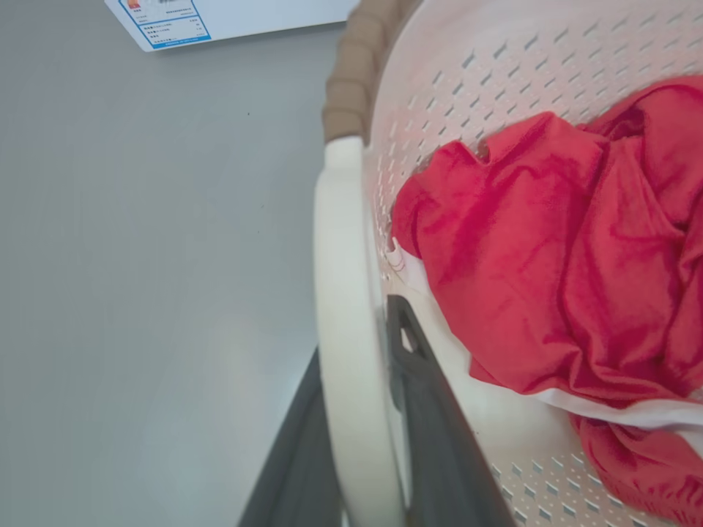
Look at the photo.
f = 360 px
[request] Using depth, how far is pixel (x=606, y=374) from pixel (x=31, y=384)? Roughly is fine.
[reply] 0.33m
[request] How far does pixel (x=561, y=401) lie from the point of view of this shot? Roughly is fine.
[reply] 0.18m
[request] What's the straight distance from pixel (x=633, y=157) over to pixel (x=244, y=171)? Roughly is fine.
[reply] 0.21m
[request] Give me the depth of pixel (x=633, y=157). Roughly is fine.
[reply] 0.16m
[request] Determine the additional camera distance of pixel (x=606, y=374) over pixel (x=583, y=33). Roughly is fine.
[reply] 0.05m
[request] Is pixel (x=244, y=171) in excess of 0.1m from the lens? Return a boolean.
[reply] True
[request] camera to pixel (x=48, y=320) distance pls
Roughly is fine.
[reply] 0.23m
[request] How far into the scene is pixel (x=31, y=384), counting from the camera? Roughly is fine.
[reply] 0.23m
